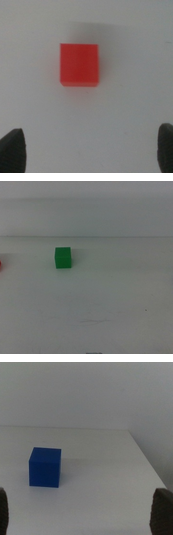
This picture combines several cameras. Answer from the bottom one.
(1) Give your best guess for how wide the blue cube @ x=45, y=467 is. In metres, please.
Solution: 0.052m
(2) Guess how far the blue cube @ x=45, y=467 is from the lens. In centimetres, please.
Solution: 39.6cm
